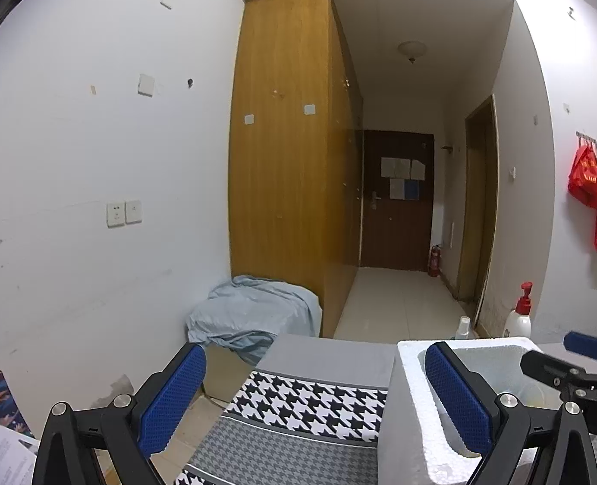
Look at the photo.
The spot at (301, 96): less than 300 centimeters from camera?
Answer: Yep
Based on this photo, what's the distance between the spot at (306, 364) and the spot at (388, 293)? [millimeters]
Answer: I get 2580 millimeters.
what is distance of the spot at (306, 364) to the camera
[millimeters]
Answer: That's 471 millimeters.
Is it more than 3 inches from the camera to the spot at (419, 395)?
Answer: Yep
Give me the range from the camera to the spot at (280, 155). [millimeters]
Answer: 1424 millimeters or so.
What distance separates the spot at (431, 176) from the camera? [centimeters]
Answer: Maybe 342.5 centimeters.
